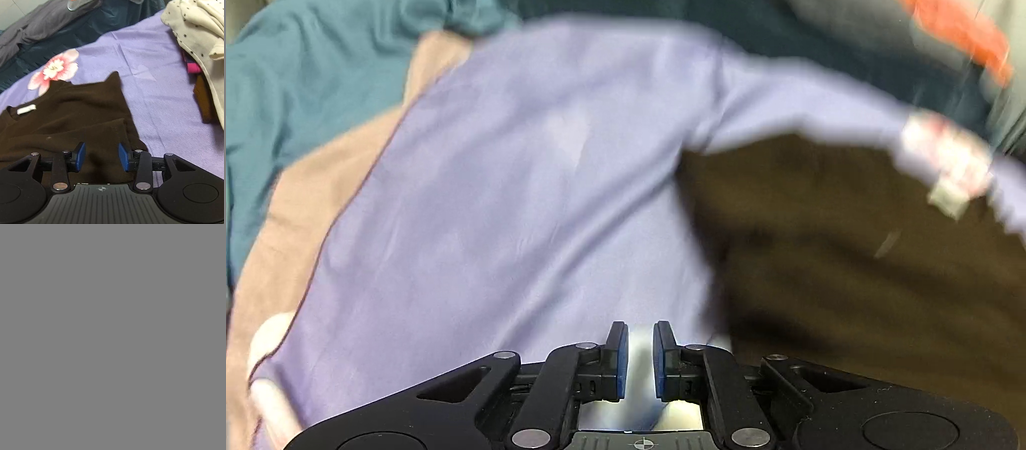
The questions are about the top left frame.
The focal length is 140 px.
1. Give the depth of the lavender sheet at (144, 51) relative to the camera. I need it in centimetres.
About 25.0 cm.
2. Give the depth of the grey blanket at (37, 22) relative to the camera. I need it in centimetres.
About 56.2 cm.
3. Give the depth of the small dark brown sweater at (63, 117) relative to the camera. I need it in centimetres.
About 22.5 cm.
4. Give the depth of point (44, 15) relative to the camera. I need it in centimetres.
About 56.6 cm.
